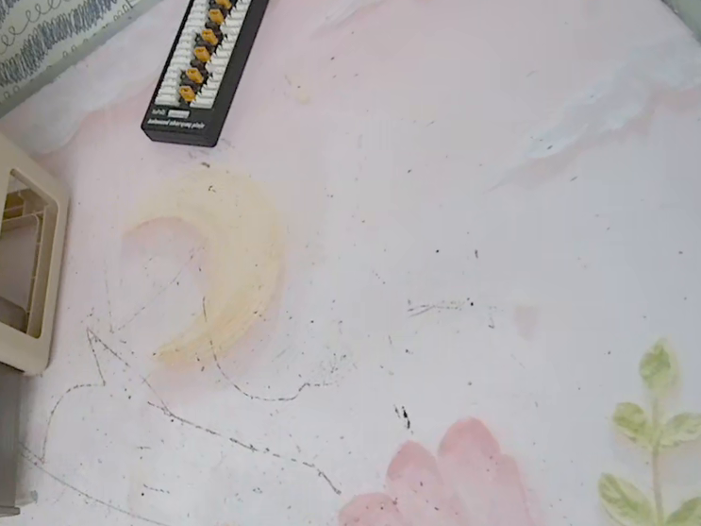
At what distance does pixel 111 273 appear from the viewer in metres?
0.48

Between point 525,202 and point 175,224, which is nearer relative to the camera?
point 525,202

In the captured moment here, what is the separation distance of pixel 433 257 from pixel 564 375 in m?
0.10

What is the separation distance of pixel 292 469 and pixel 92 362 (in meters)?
0.18

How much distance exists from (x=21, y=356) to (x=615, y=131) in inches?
16.41

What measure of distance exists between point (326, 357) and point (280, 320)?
0.04 metres

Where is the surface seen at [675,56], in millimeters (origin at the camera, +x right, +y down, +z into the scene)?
(187, -112, 433)

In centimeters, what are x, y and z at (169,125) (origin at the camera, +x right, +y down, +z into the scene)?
(-14.9, -10.3, 50.3)

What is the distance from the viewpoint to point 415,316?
40.8cm

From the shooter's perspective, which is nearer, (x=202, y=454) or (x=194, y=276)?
(x=202, y=454)

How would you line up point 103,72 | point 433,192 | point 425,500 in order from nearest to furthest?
point 425,500 < point 433,192 < point 103,72

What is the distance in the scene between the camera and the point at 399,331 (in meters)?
0.41

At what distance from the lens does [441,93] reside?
1.532 feet

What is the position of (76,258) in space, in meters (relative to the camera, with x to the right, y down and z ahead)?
(-0.230, -0.004, 0.500)

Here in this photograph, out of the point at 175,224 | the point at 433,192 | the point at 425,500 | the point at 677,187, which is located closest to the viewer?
the point at 425,500

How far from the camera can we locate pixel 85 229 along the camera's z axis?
509 millimetres

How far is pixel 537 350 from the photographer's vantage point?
0.38 m

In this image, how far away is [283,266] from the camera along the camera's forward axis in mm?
446

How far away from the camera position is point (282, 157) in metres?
0.48

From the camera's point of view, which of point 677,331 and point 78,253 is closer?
point 677,331

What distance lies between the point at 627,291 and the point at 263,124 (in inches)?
10.73

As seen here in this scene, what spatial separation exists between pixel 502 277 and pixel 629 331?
0.07 meters

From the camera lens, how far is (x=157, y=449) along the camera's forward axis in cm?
41.5
